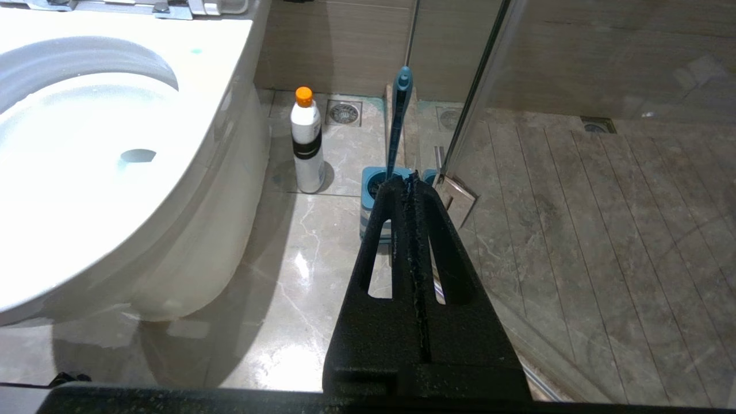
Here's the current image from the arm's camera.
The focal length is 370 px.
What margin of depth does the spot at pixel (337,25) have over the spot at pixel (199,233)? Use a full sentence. From the camera, the spot at pixel (337,25) is more distant than the spot at pixel (199,233) by 24.1 cm.
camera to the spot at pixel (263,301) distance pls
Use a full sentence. The range from the camera to the spot at pixel (263,301) is 70.5 cm.
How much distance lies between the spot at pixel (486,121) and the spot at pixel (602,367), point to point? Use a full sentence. distance from the spot at pixel (486,121) to the spot at pixel (602,367) is roughly 51.7 cm
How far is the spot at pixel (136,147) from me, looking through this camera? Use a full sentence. The spot at pixel (136,147) is at a depth of 63.6 cm.
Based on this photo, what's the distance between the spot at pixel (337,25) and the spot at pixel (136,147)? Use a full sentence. The distance from the spot at pixel (337,25) to the spot at pixel (136,147) is 49.9 cm.
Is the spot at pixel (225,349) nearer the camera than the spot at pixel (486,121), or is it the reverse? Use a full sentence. The nearer to the camera, of the spot at pixel (225,349) and the spot at pixel (486,121), is the spot at pixel (486,121).
